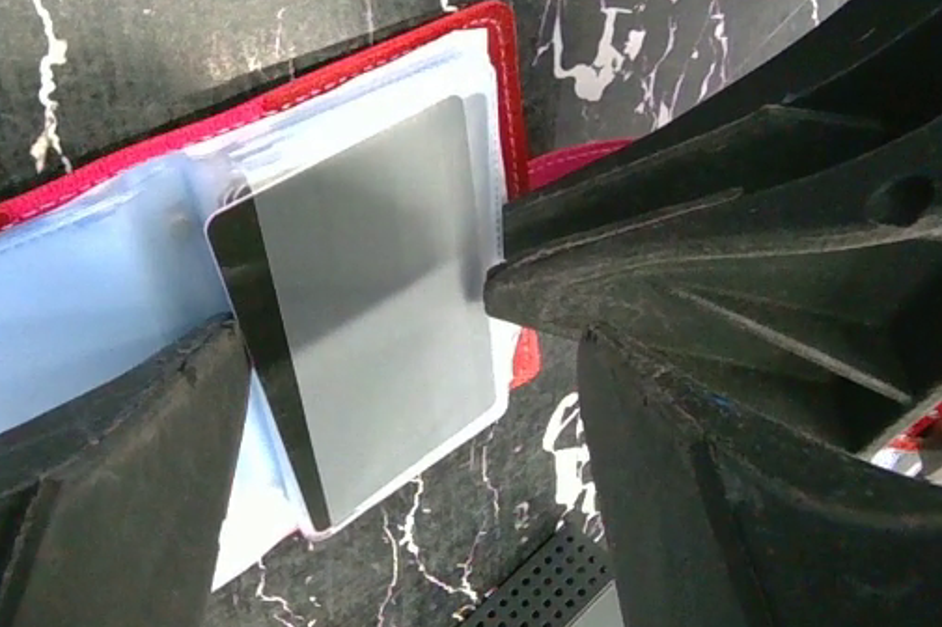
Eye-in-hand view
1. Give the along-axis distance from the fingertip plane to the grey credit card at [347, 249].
~0.5 in
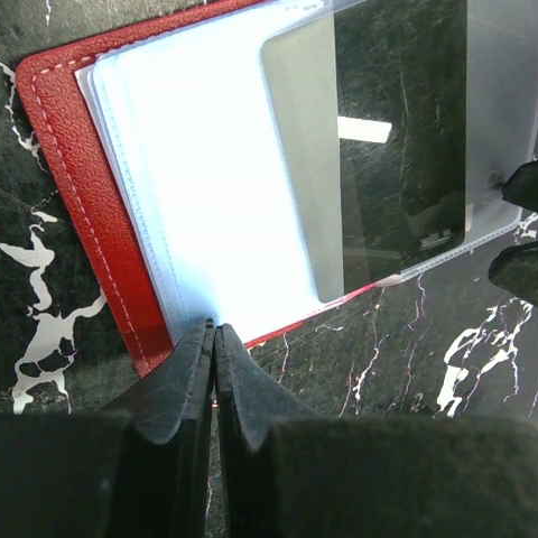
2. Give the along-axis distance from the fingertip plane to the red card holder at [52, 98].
~0.6 in
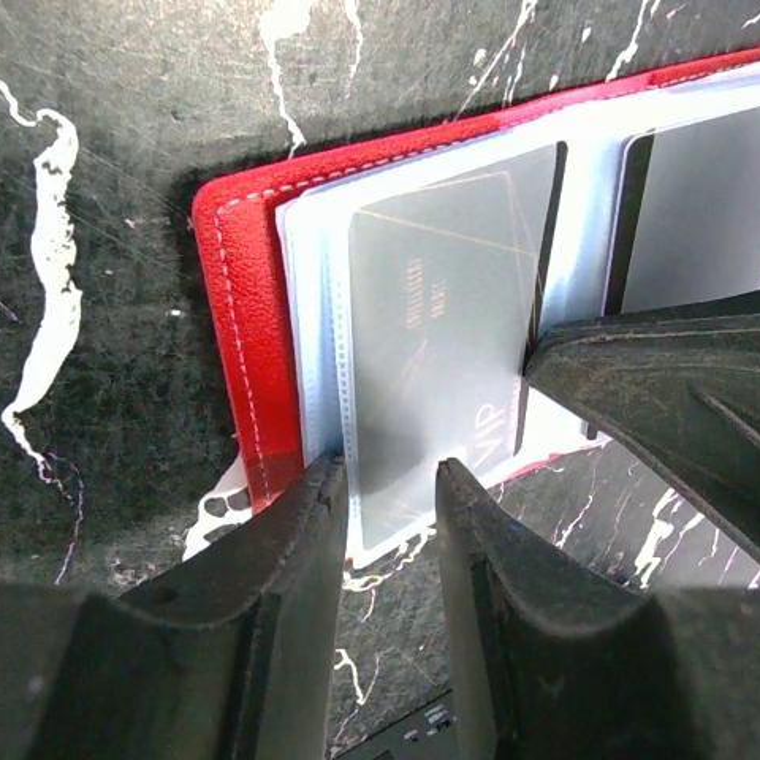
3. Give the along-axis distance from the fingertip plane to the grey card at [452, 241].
~0.9 in
